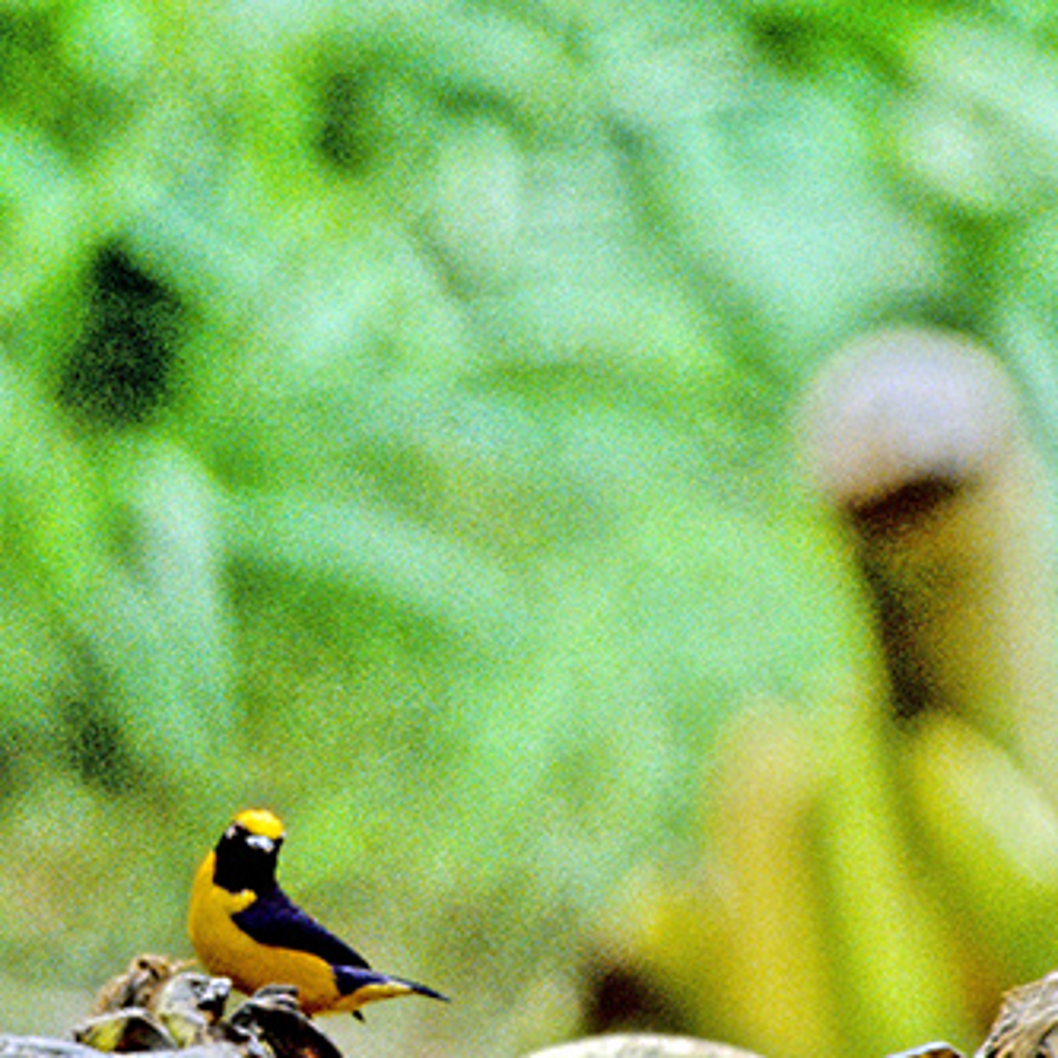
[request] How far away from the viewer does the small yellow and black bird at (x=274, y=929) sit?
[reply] About 1.13 metres.
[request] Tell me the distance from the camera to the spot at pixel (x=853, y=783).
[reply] Looks like 1.59 metres.
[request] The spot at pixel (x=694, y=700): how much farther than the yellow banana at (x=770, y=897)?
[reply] That's about 0.41 metres.
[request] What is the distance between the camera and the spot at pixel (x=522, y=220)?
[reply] Depth: 2.00 metres.
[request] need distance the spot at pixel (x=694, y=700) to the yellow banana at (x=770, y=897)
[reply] ~0.42 metres
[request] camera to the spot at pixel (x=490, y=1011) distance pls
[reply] 2.03 metres, roughly.
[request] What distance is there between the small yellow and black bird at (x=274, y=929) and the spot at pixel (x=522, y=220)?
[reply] 0.96 metres or so.
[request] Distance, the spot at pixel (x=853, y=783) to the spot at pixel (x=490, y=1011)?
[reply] They're about 0.51 metres apart.
